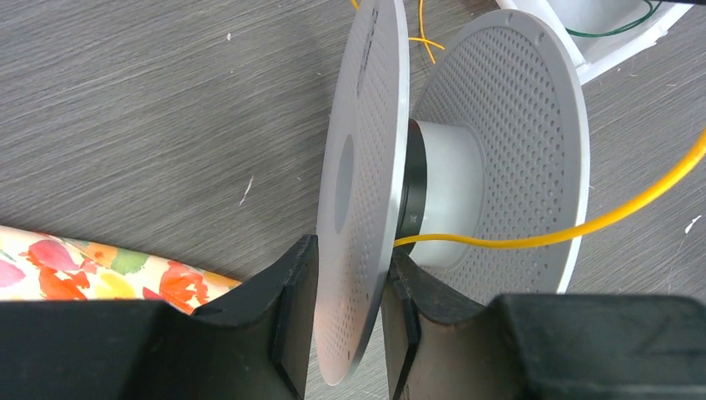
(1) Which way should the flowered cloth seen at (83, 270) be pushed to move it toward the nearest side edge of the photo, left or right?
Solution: left
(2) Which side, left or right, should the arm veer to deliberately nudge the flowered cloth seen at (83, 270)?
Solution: left
